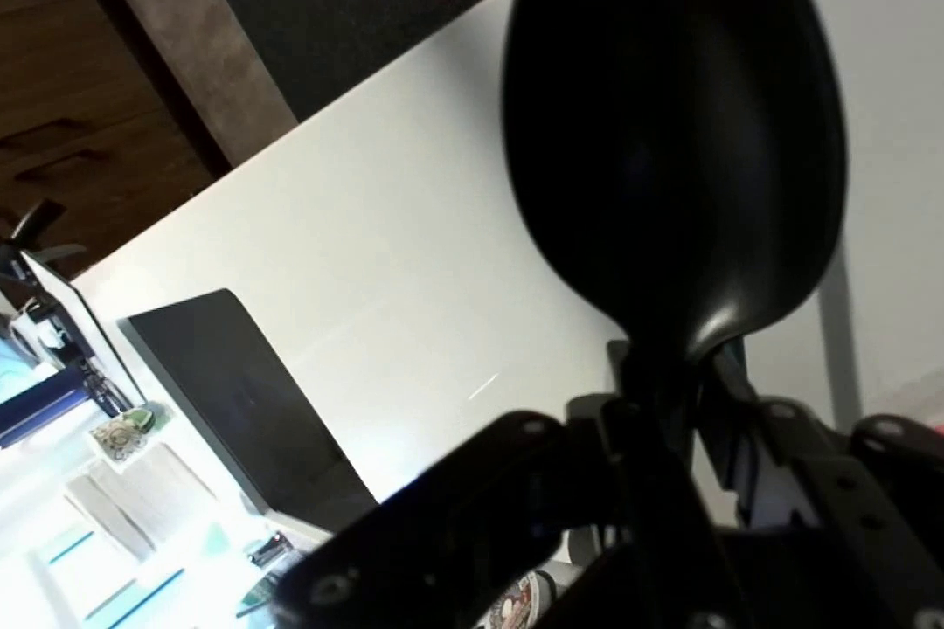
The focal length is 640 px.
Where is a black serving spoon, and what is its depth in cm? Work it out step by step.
Position in the image: (673, 120)
Opposite edges: (512, 185), (844, 185)
Size in pixels = 844 - 512 = 332 px
Physical size ≈ 7.3 cm
Depth = focal length · physical size / size in pixels = 640 · 7.3 / 332 = 14.1 cm
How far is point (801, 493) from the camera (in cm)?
9.5
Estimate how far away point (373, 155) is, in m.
0.358
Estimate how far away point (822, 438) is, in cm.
11.9
